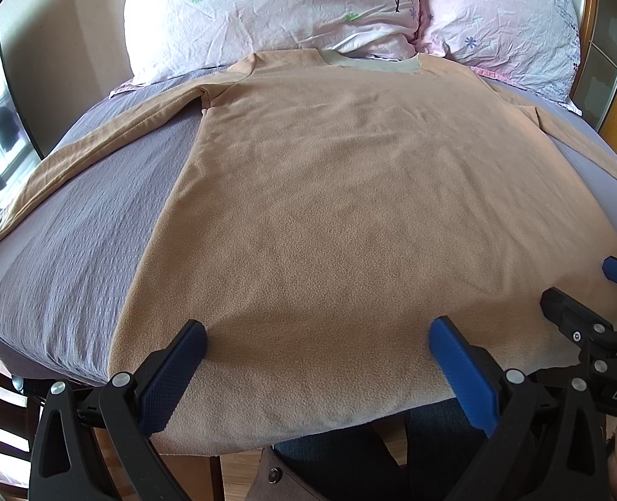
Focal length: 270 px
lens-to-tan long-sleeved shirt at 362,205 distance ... 15.6 centimetres.
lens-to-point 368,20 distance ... 30.8 centimetres.
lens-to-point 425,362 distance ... 10.2 centimetres.
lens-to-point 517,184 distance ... 16.7 centimetres.
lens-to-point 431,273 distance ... 12.7 centimetres.
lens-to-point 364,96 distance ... 24.9 centimetres.
